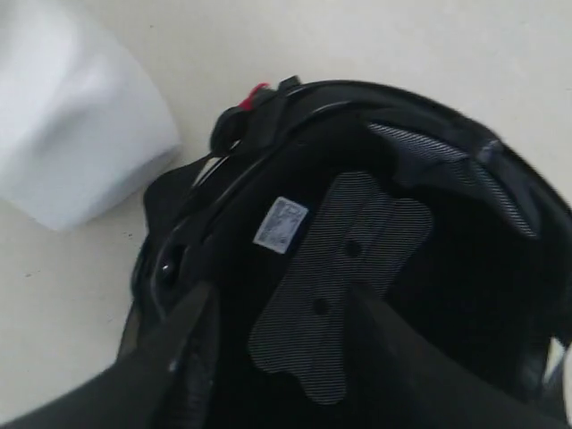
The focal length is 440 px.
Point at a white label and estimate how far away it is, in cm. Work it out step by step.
Pixel: (281, 224)
Edges: (268, 247), (293, 202)
Span in the image = √((293 − 268)² + (247 − 202)²) = 51 px
Actual span ≈ 3.8 cm
Distance = focal length × actual span / span in the image = 440 × 3.8 / 51 = 32.8 cm
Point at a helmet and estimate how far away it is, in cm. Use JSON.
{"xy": [429, 232], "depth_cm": 30.4}
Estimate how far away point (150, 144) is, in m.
0.308
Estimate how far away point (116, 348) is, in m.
0.355
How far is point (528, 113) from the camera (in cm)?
39.0
